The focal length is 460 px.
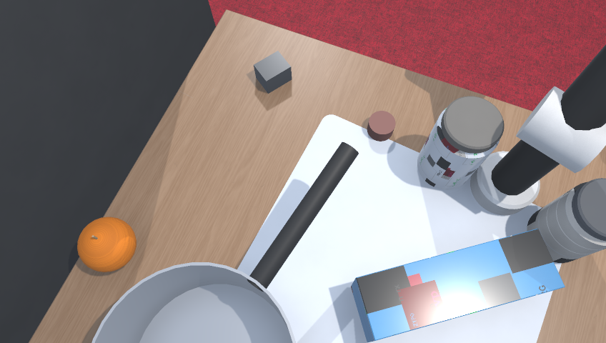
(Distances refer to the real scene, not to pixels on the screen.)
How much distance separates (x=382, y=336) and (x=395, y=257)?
12.4 cm

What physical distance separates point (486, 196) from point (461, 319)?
15.2cm

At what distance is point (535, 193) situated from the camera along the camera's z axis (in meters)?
0.572

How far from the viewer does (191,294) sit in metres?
0.564

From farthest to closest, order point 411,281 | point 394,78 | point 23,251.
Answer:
point 394,78, point 23,251, point 411,281

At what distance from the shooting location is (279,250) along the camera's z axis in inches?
18.25

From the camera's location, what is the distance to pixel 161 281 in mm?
488

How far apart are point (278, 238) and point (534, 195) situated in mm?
330

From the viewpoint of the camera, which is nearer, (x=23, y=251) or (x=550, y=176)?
(x=23, y=251)

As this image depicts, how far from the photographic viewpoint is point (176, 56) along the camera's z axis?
28.24 inches

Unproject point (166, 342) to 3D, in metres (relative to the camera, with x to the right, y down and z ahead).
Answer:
(-0.161, 0.201, 0.544)

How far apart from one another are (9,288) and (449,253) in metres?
0.509

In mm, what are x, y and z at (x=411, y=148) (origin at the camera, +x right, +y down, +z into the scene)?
(148, -32, 636)

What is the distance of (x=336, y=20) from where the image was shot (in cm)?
185.3

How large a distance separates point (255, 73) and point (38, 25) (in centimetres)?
29.1

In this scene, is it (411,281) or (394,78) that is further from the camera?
(394,78)

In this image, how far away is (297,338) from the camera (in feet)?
1.795

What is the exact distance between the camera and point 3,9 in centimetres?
40.5

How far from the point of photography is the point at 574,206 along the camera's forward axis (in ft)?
1.588

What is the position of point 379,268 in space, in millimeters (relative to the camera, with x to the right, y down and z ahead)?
(95, 120, 576)

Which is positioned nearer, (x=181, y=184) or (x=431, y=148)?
(x=431, y=148)

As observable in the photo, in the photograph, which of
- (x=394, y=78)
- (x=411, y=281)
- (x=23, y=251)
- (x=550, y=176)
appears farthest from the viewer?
(x=394, y=78)

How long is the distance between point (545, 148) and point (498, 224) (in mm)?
172
